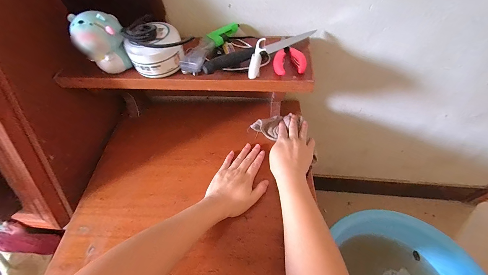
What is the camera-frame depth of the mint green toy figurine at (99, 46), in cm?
38.1
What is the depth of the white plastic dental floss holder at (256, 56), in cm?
38.7
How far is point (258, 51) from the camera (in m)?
0.384
